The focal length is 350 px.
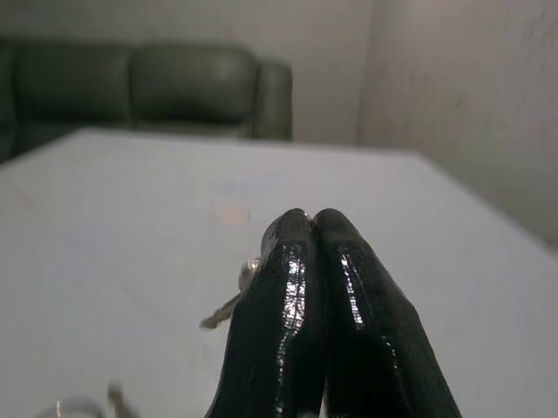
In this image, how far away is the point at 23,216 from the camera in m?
0.410

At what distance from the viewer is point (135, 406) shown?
0.198 meters

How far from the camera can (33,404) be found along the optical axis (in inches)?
7.82

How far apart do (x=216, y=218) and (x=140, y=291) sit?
0.154 metres

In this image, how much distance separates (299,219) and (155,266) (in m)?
0.275

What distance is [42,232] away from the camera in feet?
1.240

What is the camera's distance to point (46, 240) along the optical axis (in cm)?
36.4

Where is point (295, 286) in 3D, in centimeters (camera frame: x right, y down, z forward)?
(0.3, 1.5, 6.4)

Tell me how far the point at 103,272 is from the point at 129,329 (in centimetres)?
8.7

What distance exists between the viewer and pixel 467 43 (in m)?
0.849

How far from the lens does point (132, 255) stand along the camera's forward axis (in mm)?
348

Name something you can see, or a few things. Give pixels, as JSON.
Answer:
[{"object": "small key", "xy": [228, 310]}]

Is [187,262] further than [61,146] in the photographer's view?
No

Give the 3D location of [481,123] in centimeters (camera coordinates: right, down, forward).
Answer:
(46.9, -18.9, 79.9)

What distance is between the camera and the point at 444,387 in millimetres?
58

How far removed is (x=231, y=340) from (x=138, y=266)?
29.8cm

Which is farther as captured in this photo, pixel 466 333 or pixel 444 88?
pixel 444 88

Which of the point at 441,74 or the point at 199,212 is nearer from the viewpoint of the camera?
the point at 199,212
